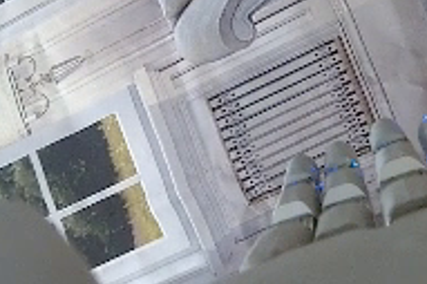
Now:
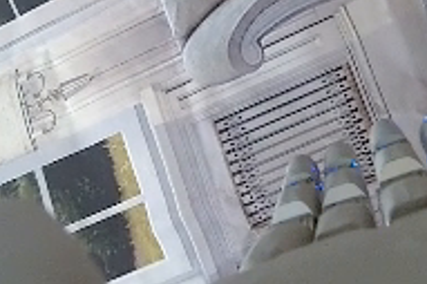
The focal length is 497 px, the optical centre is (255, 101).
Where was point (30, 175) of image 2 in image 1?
[25, 159]
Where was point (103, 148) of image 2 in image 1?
[98, 130]
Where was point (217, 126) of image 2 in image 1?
[211, 103]
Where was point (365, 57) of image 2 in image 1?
[356, 29]
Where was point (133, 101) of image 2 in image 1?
[126, 82]
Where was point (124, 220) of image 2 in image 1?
[121, 200]
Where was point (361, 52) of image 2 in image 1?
[352, 25]
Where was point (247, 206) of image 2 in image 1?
[243, 182]
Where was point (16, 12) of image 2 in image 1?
out of view
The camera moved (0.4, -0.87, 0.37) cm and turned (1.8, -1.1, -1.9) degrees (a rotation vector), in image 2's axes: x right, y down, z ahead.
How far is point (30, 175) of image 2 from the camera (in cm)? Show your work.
Match in image 1: (25, 159)
Lens distortion: small, but non-square pixels can throw off triangulation
Depth by eye ≈ 71.1 cm
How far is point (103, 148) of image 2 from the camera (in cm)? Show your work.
Match in image 1: (98, 130)
Lens distortion: small
Corrected for the turn = (98, 130) rotated by (-1.8, 1.1, 1.9) degrees = (107, 140)
Parallax in y = 140 - 148 = -8 px, too small to triangulate
Depth by eye ≈ 69.6 cm
